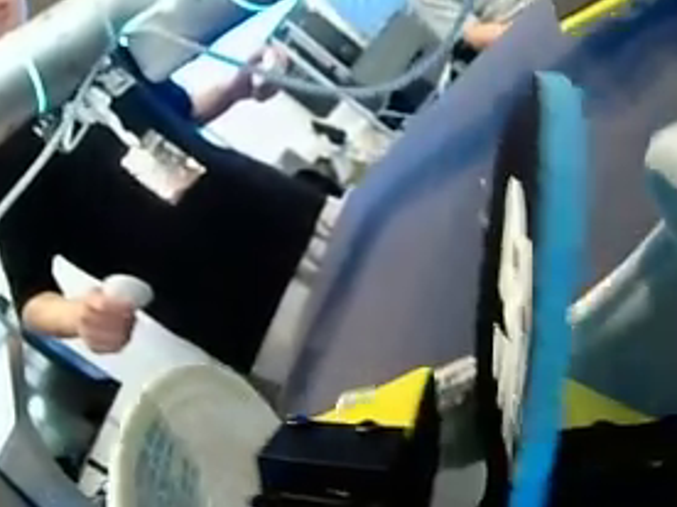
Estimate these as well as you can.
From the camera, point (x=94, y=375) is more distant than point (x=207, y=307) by 1843 mm.
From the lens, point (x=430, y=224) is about 511 mm away.
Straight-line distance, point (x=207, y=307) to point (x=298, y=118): 3654 mm.
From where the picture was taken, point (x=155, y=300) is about 811 mm away.
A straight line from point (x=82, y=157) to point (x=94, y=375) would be 2324 mm long.
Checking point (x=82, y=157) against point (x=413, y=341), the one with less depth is point (x=413, y=341).
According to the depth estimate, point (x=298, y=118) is 4279 mm from the camera.
